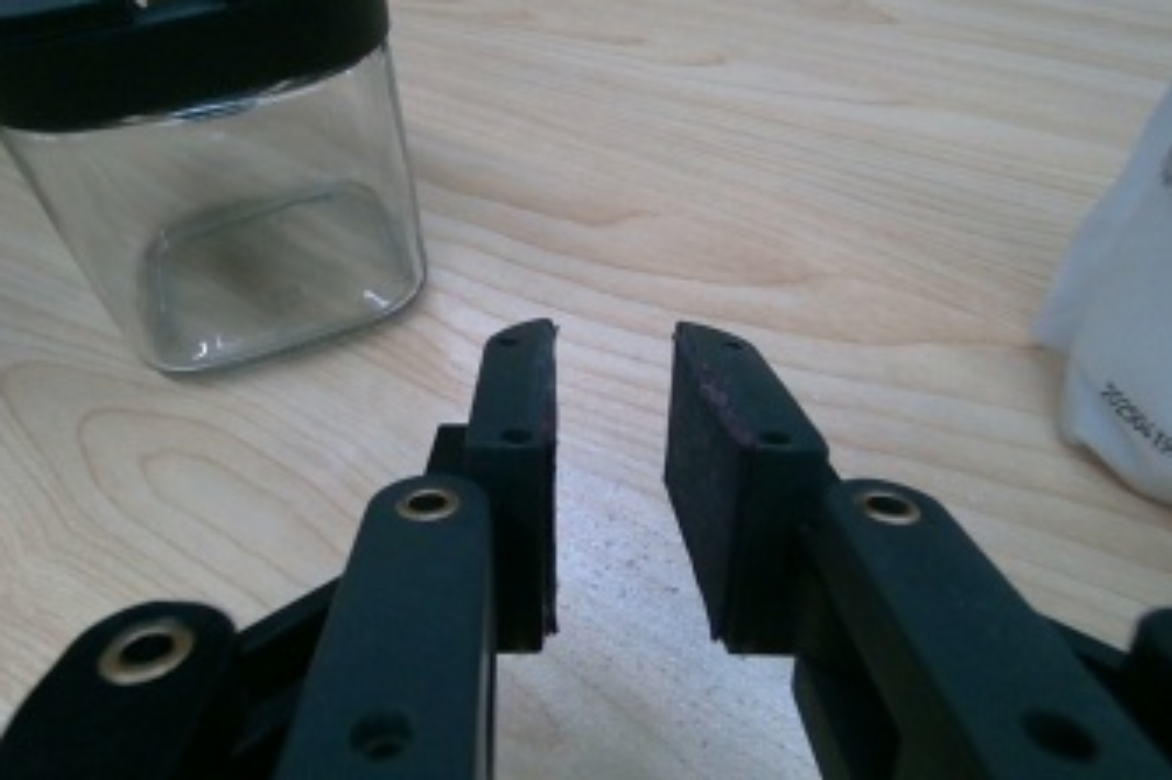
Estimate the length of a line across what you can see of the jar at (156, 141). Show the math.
Real span ≈ 6.9 cm
Edges: (19, 162), (396, 106)
Apparent span = √((396 − 19)² + (162 − 106)²) = 381 px
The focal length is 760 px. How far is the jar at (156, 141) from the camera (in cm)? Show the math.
Depth = focal length × real span / apparent span = 760 × 6.9 / 381 = 13.8 cm
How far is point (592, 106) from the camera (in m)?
0.26
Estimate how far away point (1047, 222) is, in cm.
20.9
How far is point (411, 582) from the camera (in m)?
0.06
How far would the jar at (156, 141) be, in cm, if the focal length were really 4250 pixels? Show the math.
Depth = focal length × real span / apparent span = 4250 × 6.9 / 381 = 77.0 cm
